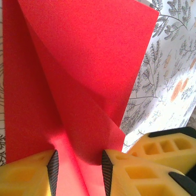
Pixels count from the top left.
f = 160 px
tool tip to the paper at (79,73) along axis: 1 cm
